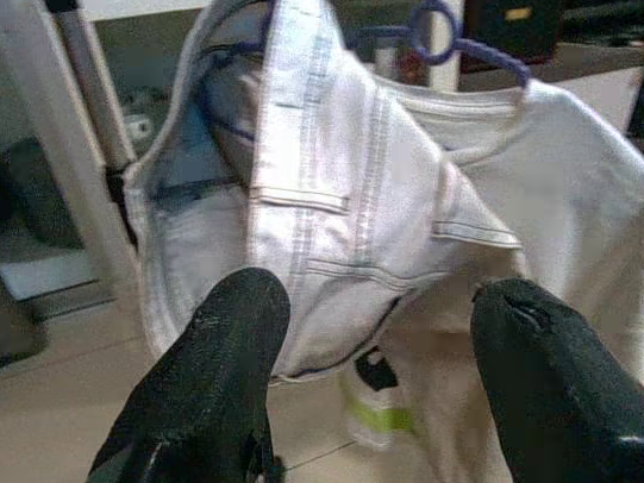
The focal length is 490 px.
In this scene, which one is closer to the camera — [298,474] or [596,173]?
[596,173]

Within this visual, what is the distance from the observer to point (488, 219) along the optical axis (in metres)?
0.26

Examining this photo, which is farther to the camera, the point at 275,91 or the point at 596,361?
the point at 275,91

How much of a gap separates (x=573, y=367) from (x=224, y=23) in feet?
1.11

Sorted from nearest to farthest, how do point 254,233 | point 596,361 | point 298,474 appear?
1. point 596,361
2. point 254,233
3. point 298,474

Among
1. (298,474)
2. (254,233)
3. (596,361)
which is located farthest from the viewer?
(298,474)

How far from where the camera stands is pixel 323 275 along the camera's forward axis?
10.80 inches

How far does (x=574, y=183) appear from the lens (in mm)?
290

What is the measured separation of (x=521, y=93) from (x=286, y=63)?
0.14 meters

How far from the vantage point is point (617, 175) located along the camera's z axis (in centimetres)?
27.3

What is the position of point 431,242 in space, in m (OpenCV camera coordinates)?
(0.061, 0.001, 0.265)

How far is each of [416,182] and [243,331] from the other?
0.20 meters

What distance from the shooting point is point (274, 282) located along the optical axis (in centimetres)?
10.4

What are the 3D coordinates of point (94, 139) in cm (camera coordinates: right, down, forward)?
(-18.0, -8.0, 39.5)

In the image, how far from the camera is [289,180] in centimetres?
27.2

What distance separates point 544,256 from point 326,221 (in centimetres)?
14.6

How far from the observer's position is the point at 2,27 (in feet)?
3.52

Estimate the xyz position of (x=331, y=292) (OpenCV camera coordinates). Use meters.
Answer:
(0.006, 0.030, 0.282)

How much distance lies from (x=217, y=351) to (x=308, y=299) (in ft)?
0.69

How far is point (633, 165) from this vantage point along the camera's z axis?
0.876ft

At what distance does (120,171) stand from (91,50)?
90 millimetres

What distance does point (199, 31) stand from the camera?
33.6 centimetres
